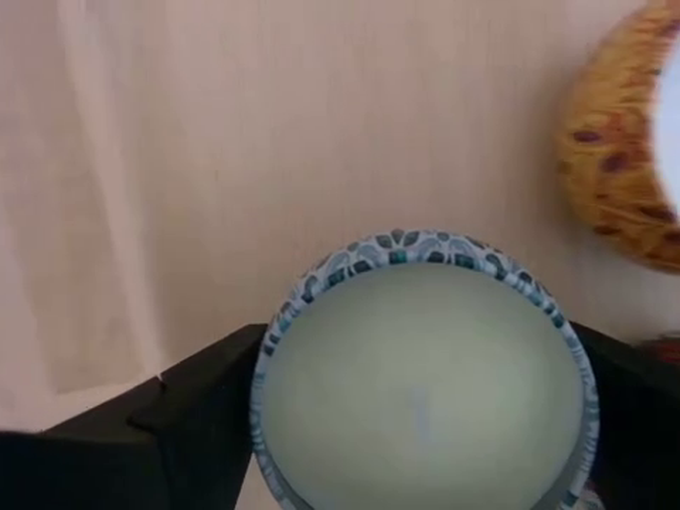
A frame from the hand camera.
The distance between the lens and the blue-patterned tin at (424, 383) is 8 cm.
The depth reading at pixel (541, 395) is 8 cm.
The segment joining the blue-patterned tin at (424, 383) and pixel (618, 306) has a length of 8 cm.
